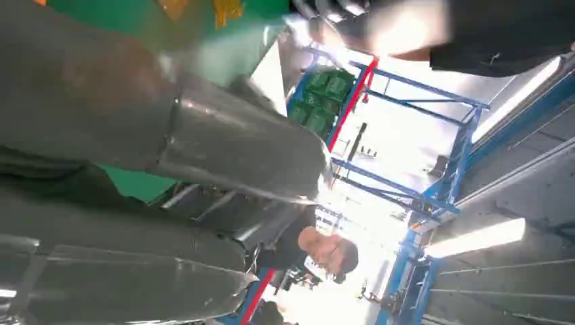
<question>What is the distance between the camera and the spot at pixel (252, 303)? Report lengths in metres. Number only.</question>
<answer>2.34</answer>
